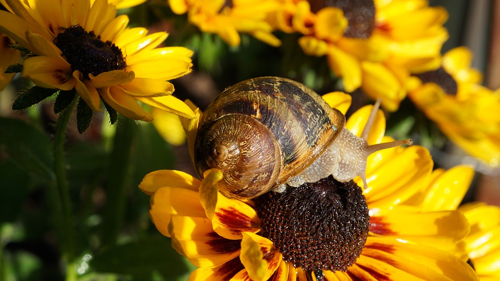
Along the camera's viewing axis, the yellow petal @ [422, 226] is 16.4 cm out.
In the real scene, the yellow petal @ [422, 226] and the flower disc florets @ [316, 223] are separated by 2.7 cm, point to point.
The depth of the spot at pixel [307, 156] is 15.6 cm.
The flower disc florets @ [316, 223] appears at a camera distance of 15.2 cm.
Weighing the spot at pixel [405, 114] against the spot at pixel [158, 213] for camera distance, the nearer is the spot at pixel [158, 213].
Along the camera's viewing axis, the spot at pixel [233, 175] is 14.7 cm out.
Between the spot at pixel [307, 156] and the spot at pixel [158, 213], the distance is 3.2 cm.
